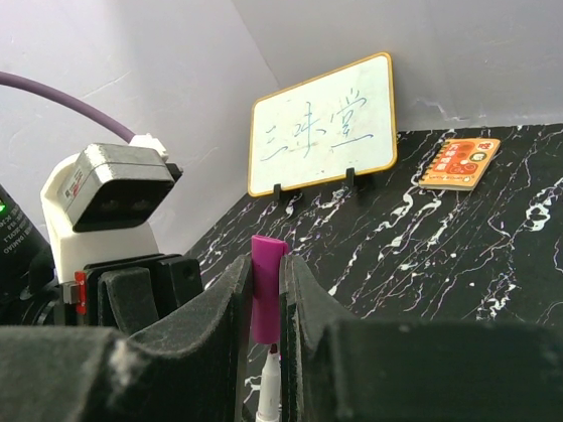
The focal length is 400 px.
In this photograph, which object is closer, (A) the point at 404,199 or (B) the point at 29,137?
(A) the point at 404,199

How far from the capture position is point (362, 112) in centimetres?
65.9

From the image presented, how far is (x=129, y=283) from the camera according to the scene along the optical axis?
18.7 cm

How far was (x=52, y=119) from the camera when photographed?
65.7 centimetres

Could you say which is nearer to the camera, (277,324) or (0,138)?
(277,324)

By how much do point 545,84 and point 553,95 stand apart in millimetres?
19

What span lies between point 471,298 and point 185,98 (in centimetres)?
62.8

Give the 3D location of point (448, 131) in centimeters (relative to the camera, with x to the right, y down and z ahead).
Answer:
(27.4, -13.0, 64.3)

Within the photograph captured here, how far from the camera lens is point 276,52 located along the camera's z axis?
84.5 centimetres

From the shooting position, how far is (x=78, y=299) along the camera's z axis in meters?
0.187

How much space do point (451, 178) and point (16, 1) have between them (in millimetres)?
696

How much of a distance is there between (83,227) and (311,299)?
14.3 cm

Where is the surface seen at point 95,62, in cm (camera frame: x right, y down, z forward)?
(-31.9, -25.4, 68.4)

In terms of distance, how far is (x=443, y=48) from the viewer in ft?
1.943

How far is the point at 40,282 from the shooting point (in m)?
0.232

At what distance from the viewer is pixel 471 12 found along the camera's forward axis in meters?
0.528

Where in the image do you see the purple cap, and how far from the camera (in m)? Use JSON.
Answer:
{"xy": [266, 300], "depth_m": 0.150}

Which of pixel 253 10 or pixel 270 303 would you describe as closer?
pixel 270 303
